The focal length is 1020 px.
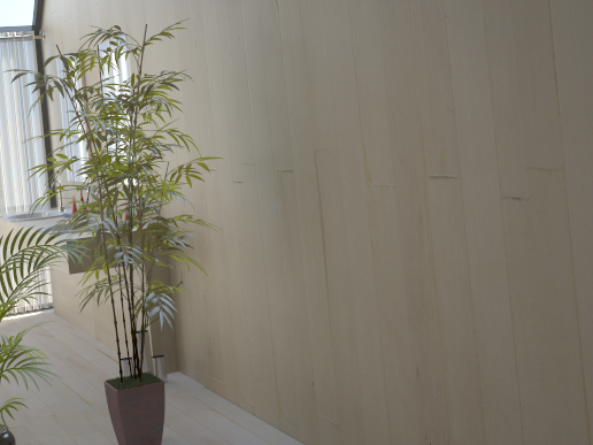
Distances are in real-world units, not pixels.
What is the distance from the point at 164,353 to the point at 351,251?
2.16 m

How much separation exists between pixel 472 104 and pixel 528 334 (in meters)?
0.64

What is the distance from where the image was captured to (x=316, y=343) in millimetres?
3934

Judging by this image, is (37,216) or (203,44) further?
(37,216)

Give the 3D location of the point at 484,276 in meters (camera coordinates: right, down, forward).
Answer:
(0.53, 0.15, 2.89)

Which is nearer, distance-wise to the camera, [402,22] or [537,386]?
[537,386]

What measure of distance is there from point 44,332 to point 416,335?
419cm

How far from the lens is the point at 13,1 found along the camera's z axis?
1696 cm

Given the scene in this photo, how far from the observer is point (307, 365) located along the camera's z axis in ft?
13.2

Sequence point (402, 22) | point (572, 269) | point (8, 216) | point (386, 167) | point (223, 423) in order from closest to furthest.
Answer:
point (572, 269)
point (402, 22)
point (386, 167)
point (223, 423)
point (8, 216)

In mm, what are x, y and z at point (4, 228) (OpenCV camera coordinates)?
(-1968, 37, 6848)

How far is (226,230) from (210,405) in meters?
0.83

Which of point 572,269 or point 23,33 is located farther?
point 23,33

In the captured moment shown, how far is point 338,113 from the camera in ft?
11.6

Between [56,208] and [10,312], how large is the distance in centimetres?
86

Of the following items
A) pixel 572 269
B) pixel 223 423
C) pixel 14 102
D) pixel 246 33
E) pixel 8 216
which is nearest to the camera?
pixel 572 269

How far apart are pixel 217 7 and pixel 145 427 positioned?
70.7 inches

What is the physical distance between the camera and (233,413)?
466 centimetres

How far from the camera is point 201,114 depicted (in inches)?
186

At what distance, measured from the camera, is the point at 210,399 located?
16.1 ft

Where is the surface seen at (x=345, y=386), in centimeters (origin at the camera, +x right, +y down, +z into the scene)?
(18, 59, 376)

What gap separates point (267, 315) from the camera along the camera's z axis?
4333 mm

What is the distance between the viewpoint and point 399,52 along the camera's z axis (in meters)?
3.13
